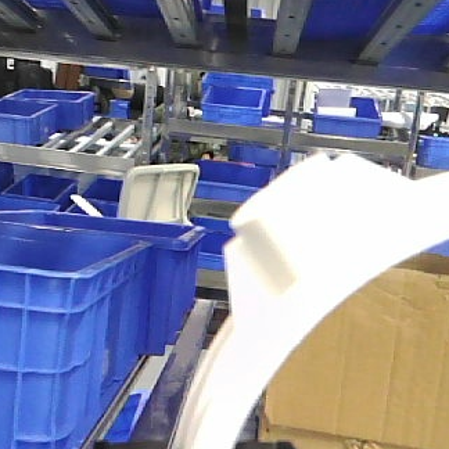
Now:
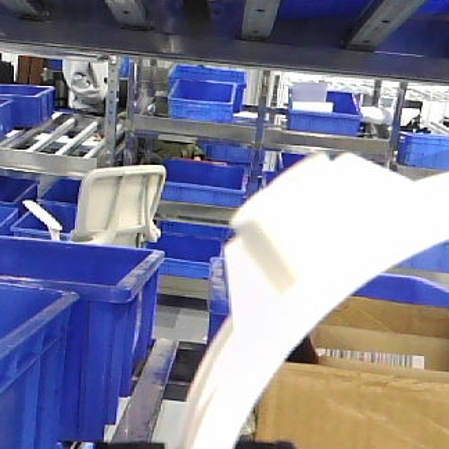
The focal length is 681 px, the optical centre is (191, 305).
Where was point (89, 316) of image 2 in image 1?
[156, 260]
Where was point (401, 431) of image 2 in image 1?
hidden
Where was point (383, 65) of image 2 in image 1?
[385, 77]
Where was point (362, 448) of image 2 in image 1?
hidden
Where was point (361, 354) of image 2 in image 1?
hidden
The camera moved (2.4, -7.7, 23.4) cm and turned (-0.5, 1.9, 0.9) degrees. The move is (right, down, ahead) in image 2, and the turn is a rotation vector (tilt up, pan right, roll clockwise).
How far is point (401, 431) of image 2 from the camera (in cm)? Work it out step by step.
Match in image 1: hidden, so can't triangulate
Estimated depth ~ 26.8 cm
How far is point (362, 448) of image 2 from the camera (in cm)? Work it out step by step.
Match in image 1: hidden, so can't triangulate
Estimated depth ~ 27.1 cm
